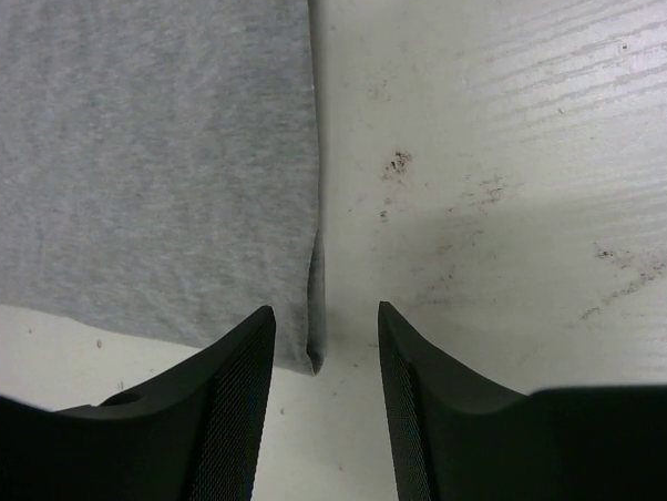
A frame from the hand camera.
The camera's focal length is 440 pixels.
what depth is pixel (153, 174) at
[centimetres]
In camera coordinates, pixel (153, 174) has a depth of 20.0 cm.

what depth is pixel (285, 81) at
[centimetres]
In camera coordinates, pixel (285, 81) has a depth of 16.0 cm.

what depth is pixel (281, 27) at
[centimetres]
In camera coordinates, pixel (281, 27) has a depth of 15.7 cm.

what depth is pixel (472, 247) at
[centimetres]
In camera coordinates, pixel (472, 247) has a depth of 13.9 cm.

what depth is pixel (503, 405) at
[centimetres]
In camera coordinates, pixel (503, 405) has a depth of 6.5 cm.

